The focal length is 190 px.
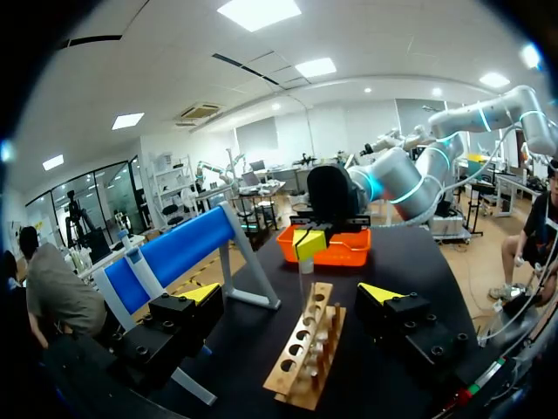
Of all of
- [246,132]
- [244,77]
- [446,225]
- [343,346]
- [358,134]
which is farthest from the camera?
[246,132]

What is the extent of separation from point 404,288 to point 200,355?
1.675ft

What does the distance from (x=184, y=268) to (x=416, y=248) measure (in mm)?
670

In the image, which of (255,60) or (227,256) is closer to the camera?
(227,256)

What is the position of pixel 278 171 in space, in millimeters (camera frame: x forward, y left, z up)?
(5432, 279, 1400)

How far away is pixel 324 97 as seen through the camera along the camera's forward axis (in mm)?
3886

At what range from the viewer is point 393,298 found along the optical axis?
0.068 metres

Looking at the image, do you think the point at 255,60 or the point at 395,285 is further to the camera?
the point at 255,60

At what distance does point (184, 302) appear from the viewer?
68 mm

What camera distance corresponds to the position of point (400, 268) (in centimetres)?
45.9

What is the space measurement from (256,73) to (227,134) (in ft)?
13.416

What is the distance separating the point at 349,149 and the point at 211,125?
3.990 m

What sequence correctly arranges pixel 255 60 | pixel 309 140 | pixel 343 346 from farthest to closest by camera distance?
1. pixel 309 140
2. pixel 255 60
3. pixel 343 346

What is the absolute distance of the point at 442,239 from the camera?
1.599m

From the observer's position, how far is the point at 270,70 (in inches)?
89.82

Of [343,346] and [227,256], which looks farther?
[227,256]

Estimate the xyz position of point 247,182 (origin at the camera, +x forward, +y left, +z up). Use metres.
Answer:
(2.320, 0.524, 0.456)

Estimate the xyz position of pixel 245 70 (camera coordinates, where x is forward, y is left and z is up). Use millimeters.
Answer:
(2102, 649, 2260)

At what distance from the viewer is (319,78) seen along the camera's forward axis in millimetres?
2884

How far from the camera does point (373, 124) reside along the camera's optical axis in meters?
4.236

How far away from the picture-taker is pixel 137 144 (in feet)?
10.864

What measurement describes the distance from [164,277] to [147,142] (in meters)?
5.026

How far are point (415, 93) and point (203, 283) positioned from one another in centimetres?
578.3
